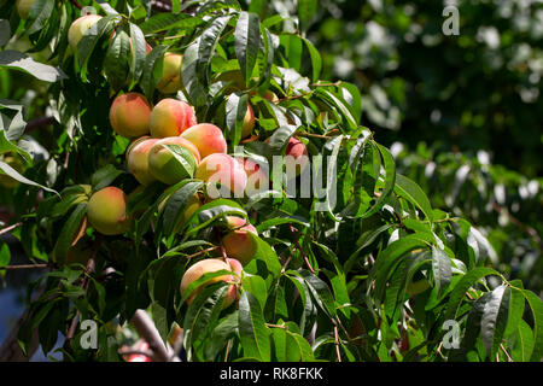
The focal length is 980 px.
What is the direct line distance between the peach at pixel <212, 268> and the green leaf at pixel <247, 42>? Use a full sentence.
The distance of the peach at pixel <212, 268> from the green leaf at pixel <247, 42> is about 0.3 meters.

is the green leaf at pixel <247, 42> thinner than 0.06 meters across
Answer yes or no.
yes

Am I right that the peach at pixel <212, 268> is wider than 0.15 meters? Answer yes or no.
no

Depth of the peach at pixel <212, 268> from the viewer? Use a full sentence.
The peach at pixel <212, 268> sits 1.2 meters from the camera.

